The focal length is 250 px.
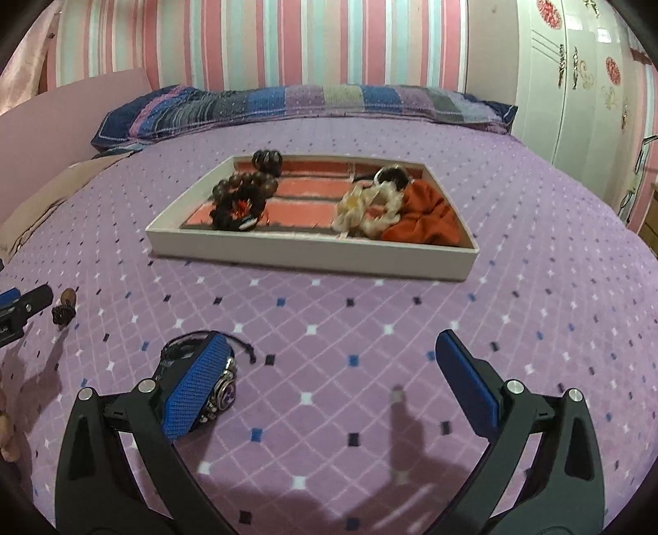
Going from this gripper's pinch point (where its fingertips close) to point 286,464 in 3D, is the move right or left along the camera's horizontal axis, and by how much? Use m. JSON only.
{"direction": "left", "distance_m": 0.023}

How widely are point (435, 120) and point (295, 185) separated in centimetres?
93.6

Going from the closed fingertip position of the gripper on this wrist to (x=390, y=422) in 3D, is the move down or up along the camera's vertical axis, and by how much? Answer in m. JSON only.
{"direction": "down", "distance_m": 0.054}

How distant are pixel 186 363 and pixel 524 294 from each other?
0.881ft

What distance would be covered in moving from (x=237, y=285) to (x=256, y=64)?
5.635ft

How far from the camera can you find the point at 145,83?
112.8 cm

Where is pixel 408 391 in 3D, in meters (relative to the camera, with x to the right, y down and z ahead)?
(0.049, 0.078, 0.135)

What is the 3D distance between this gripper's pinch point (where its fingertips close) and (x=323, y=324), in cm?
4.8

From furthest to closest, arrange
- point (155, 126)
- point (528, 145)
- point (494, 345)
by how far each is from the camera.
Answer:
point (528, 145) > point (155, 126) > point (494, 345)

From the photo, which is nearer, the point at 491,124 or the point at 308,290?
the point at 308,290

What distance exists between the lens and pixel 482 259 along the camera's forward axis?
23.8 cm

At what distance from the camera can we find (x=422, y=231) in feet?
0.718

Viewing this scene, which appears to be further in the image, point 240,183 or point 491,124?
point 491,124

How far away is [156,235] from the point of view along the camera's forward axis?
22.5 cm

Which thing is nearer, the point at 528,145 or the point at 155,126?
the point at 155,126

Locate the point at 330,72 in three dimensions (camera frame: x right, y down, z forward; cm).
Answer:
(1.0, -121.9, 130.6)

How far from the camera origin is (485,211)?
31.8 centimetres

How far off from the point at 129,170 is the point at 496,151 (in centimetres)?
117.2

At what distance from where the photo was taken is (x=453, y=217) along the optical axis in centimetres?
24.2

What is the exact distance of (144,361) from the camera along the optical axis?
5.66 inches

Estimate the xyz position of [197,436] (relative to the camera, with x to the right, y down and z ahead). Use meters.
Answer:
(-0.077, 0.102, 0.109)

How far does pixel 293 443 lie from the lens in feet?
0.365

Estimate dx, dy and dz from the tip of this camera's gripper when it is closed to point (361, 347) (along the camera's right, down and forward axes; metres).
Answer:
(0.021, 0.020, 0.032)

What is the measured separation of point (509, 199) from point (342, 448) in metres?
0.448

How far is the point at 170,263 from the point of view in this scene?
9.19 inches

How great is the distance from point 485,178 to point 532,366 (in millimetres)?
414

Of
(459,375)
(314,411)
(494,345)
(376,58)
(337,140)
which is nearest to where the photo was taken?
(459,375)
